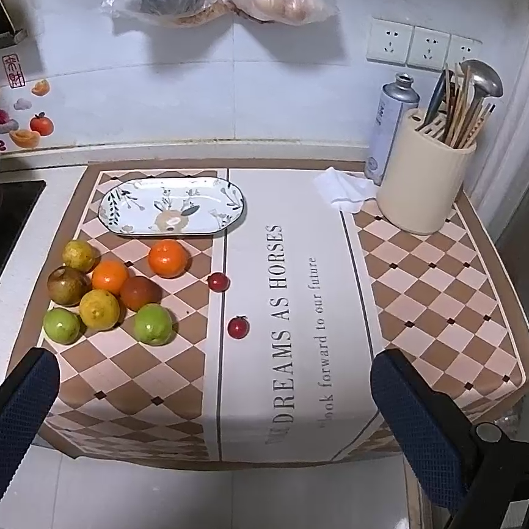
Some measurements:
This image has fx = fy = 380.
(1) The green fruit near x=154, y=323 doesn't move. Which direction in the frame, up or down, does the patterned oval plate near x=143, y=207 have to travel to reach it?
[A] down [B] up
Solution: A
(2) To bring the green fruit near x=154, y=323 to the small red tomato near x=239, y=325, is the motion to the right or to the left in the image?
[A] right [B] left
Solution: A
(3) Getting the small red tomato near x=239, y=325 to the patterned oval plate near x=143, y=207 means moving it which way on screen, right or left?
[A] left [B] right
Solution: A
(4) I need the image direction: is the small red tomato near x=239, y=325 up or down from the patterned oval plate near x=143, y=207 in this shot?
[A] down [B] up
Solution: A
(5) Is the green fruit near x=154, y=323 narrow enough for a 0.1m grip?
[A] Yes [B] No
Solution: A
